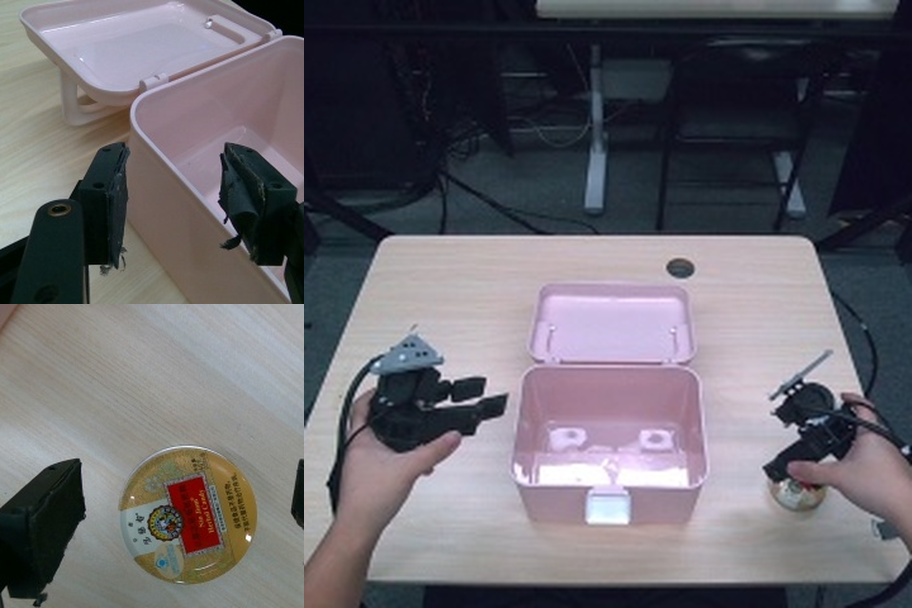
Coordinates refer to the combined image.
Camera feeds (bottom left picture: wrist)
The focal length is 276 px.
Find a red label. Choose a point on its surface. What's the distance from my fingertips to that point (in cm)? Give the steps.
Where the fingertips would meet: at (184, 476), depth: about 11.2 cm
Red label: at (188, 513), depth: about 13.8 cm
Ahead = object depth - fingertip depth = 13.8 - 11.2 = 2.6 cm
Right of the fingertips: about 0.4 cm
Down from the fingertips: about 2.0 cm
Total distance = sqrt(ahead^2 + right^2 + down^2) = sqrt(2.6^2 + 0.4^2 + 2.0^2) = 3.3 cm
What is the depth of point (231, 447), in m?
0.161
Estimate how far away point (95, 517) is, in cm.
16.2
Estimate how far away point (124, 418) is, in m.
0.158
